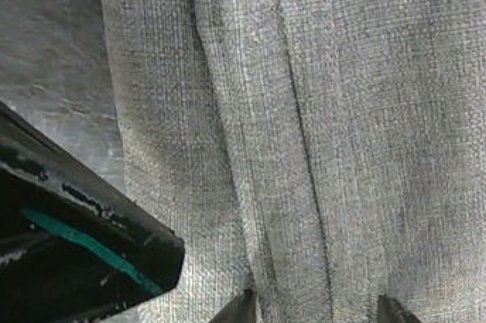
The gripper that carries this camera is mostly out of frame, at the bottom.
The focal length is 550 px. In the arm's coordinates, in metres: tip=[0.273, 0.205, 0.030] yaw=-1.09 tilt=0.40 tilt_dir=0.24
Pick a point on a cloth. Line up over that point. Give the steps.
Cloth: at (314, 45)
Going straight down, the gripper lands at: (315, 308)
Gap right in the image: about 0.000 m
Gap up in the image: about 0.069 m
Image right, in the arm's axes = (cos(yaw), sin(yaw)) = (cos(-1.09), sin(-1.09)) = (0.462, -0.887)
Image up, in the arm's axes = (-sin(yaw), cos(yaw)) = (0.887, 0.462)
Move = gap right * image right + gap up * image up = 0.000 * (0.462, -0.887) + 0.069 * (0.887, 0.462) = (0.061, 0.032) m
Goal = tip + move = (0.273, 0.205) + (0.061, 0.032) = (0.334, 0.237) m
Length of the move = sqrt(0.061^2 + 0.032^2) = 0.069 m
Lined up before the move (within 0.02 m)? 0.069 >= 0.02, so no
